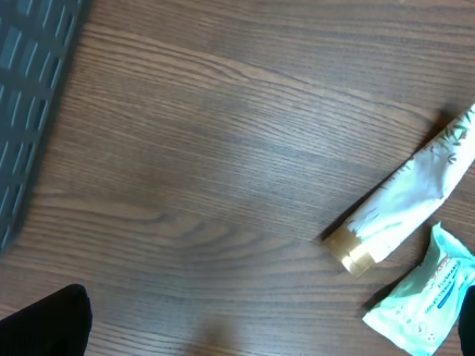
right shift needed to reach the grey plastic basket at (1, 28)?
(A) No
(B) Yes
(A) No

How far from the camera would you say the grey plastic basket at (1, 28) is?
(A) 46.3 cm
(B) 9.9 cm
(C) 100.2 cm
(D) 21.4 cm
(D) 21.4 cm

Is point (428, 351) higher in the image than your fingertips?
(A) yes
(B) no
(B) no

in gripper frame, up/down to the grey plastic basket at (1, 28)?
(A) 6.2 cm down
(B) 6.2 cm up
(B) 6.2 cm up

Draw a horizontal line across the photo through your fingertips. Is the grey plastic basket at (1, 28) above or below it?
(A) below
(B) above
(B) above

